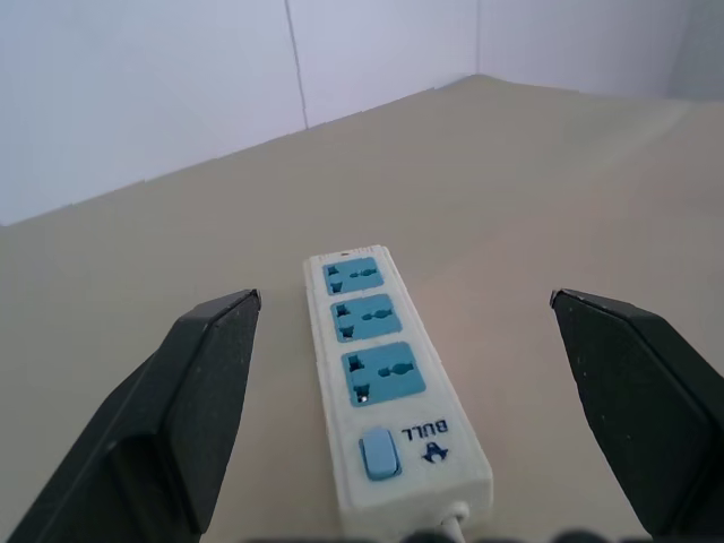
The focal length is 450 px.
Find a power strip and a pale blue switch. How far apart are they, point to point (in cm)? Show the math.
Power strip: at (411, 466), depth ≈ 16.1 cm
Pale blue switch: at (378, 449), depth ≈ 16.6 cm
Offset across the image ≈ 1.3 cm
Depth offset = 16.6 − 16.1 = 0.5 cm
Straight-line distance = √(offset across the image² + depth offset²) = √(1.3² + 0.5²) = 1.4 cm
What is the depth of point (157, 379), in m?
0.064
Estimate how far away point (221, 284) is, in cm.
33.2
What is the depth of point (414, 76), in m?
0.717
